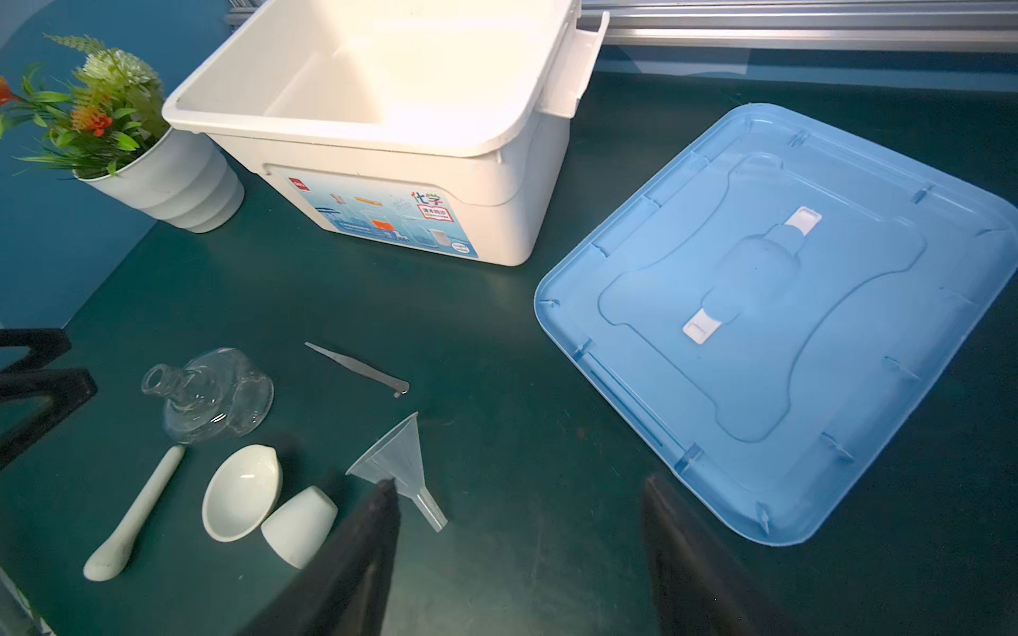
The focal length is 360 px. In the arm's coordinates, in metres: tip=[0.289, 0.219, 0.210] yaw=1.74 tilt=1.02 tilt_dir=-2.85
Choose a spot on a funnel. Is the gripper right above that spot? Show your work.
Funnel: at (390, 460)
Spot straight below the gripper: (560, 508)
Error right in the picture ≈ -0.135 m
Error up in the picture ≈ 0.033 m
Picture right, in the arm's axes = (cos(yaw), sin(yaw)) = (cos(1.74), sin(1.74)) = (-0.168, 0.986)
Picture up, in the arm's axes = (-sin(yaw), cos(yaw)) = (-0.986, -0.168)
Move = error right * picture right + error up * picture up = -0.135 * (-0.168, 0.986) + 0.033 * (-0.986, -0.168) = (-0.010, -0.139) m
Target = tip + move = (0.289, 0.219) + (-0.010, -0.139) = (0.279, 0.080) m
Distance to move = sqrt((-0.010)^2 + (-0.139)^2) = 0.139 m
Lined up (within 0.02 m)? 0.139 >= 0.02, so no
